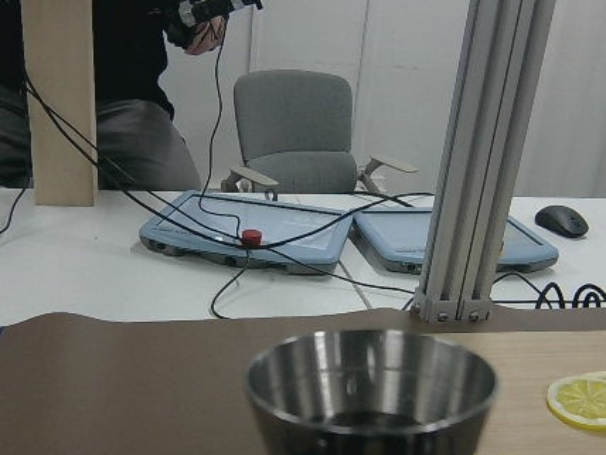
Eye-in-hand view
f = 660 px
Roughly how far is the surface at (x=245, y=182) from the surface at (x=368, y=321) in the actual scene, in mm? 1303 mm.
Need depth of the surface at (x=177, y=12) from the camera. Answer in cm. 116.9 cm.
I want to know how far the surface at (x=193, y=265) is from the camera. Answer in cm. 93.4 cm.
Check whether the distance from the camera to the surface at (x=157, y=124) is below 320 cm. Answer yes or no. Yes.
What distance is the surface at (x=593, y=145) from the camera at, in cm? 254.6 cm.
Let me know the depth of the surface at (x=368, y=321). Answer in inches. 23.2 in.
